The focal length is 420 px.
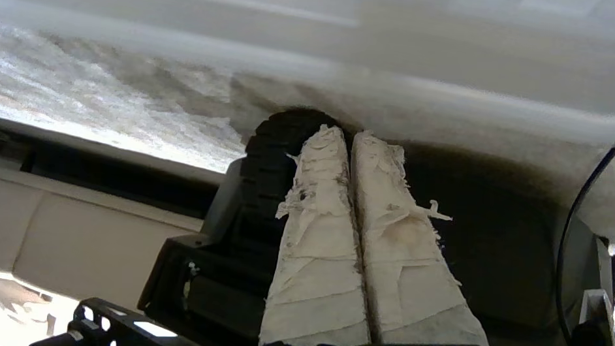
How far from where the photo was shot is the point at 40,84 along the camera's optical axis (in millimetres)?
636

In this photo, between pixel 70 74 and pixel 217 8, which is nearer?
pixel 217 8

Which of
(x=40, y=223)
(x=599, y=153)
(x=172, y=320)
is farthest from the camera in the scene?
(x=40, y=223)

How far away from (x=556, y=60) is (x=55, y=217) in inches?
49.71

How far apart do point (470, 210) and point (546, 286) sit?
9.0cm

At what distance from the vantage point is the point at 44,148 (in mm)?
1340

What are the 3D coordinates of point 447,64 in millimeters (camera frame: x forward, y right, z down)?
(271, 92, -71)

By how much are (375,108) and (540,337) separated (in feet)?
0.771

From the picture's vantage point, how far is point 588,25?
0.660 ft

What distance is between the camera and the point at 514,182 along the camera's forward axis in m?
0.463

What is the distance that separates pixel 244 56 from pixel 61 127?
88.8 cm

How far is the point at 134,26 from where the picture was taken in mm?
341

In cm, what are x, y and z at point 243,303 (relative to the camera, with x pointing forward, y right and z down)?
(36.8, -5.6, 11.4)

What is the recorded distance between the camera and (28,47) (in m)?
0.472

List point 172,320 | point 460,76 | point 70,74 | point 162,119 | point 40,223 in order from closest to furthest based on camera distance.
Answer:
point 460,76 → point 172,320 → point 70,74 → point 162,119 → point 40,223

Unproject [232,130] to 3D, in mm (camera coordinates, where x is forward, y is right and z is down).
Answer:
(593, -105, -61)

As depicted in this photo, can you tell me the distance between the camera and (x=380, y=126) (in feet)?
1.347

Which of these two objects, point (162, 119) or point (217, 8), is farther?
point (162, 119)

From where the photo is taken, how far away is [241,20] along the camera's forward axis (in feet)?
0.947

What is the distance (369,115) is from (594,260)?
29.5cm

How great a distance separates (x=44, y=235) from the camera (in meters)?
1.145

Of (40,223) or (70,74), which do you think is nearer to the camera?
(70,74)

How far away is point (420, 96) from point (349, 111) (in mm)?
85
